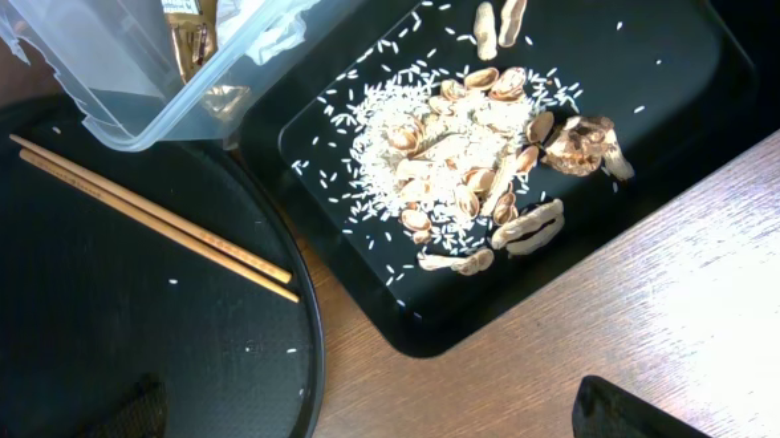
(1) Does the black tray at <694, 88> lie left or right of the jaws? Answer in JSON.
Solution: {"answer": "right"}
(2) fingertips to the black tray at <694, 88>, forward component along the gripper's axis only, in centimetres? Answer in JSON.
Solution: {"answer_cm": 19.0}
